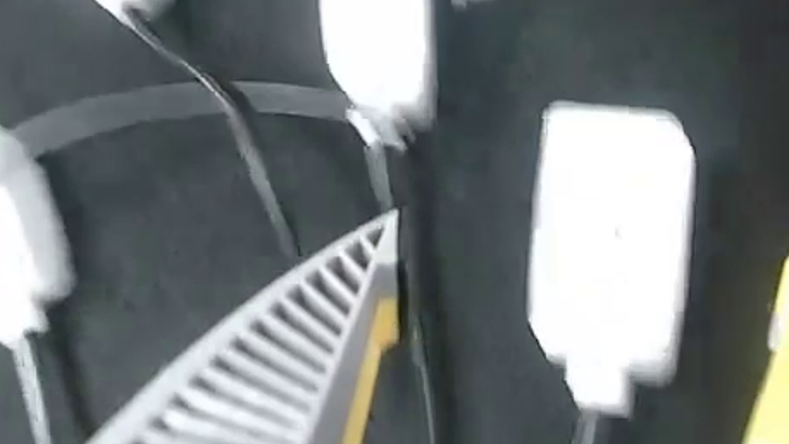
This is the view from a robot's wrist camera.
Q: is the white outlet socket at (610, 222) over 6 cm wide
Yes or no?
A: No
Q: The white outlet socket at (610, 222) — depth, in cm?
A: 17
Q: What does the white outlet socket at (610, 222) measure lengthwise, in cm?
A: 7
